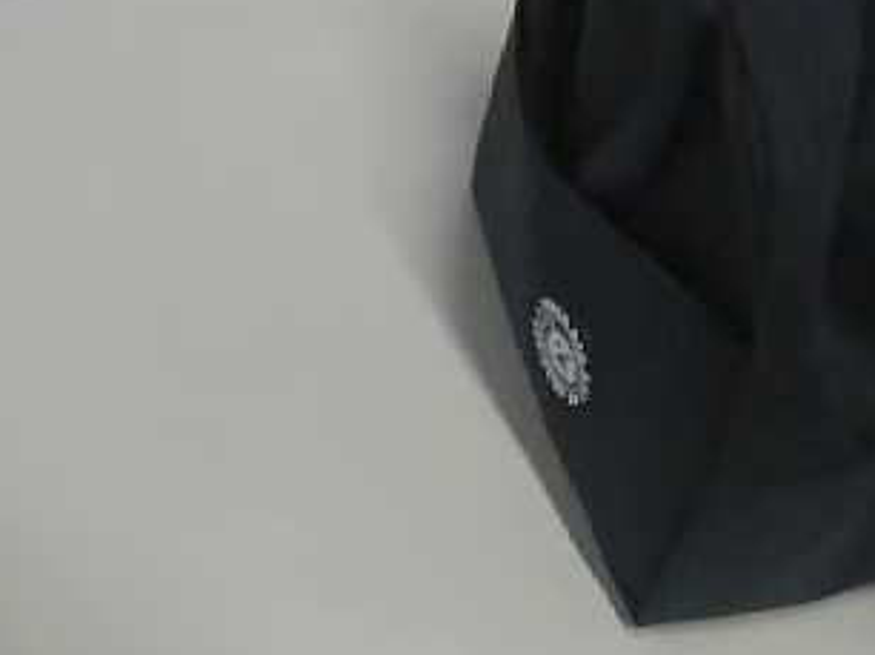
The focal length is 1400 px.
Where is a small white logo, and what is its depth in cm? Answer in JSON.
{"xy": [559, 350], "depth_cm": 42.0}
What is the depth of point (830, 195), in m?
0.33
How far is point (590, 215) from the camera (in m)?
0.38
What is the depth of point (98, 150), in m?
0.55
